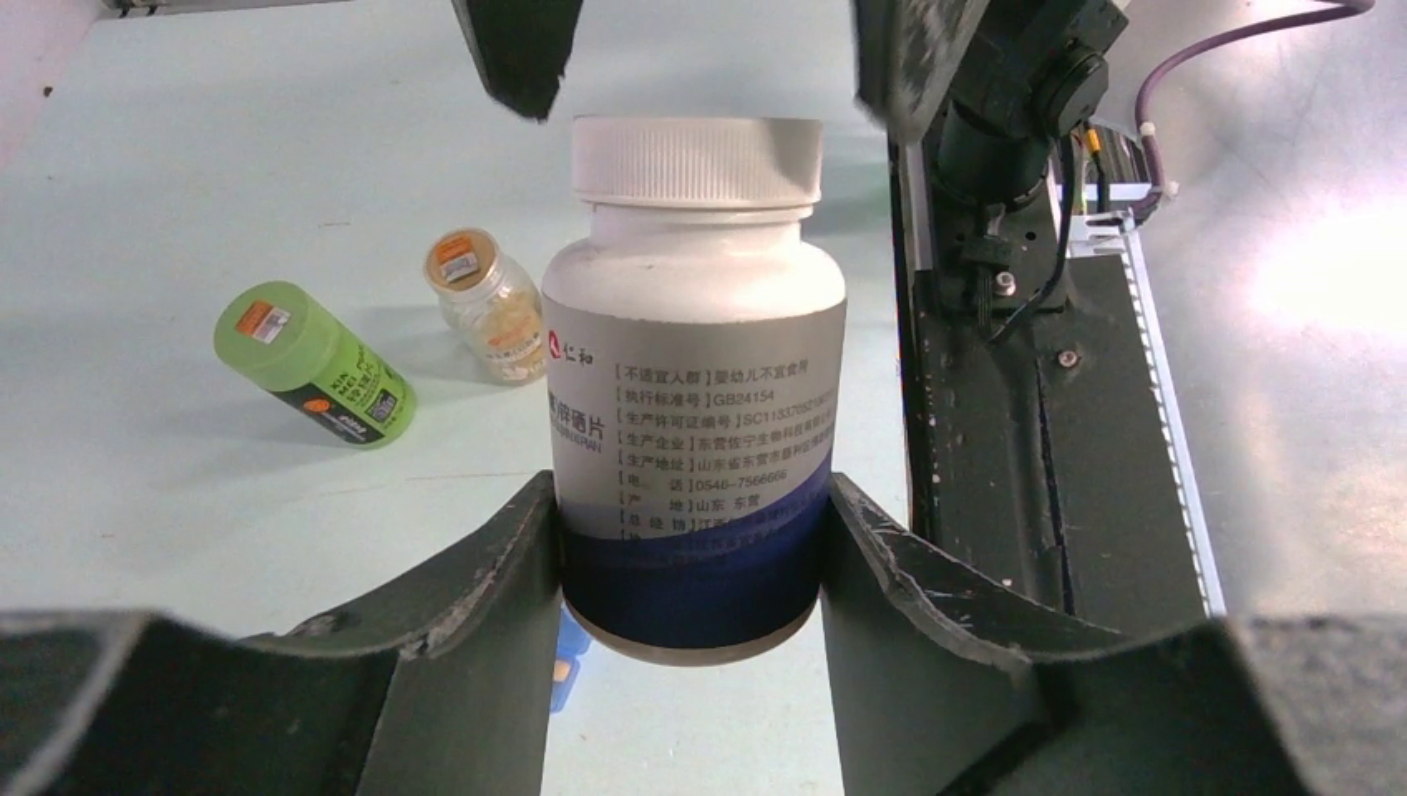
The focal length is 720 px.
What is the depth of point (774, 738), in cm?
33.2
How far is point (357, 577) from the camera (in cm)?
39.2
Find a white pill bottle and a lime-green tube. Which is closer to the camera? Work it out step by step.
White pill bottle: at (691, 297), depth ≈ 9.8 cm
Lime-green tube: at (286, 344), depth ≈ 33.7 cm
Comparison: 9.8 < 33.7
Closer to the camera: white pill bottle
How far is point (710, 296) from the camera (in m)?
0.099
